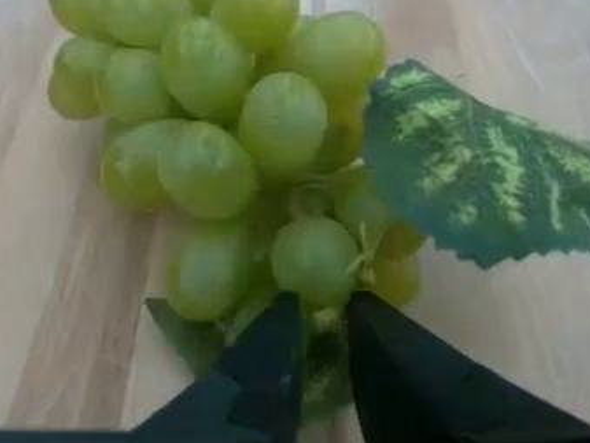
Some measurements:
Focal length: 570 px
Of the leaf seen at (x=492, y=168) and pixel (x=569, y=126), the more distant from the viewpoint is pixel (x=569, y=126).
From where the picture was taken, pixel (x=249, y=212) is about 115 millimeters away.
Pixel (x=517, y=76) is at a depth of 192 millimeters.
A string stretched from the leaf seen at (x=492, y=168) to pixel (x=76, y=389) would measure 96 millimeters.
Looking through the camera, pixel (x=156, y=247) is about 142 millimeters away.
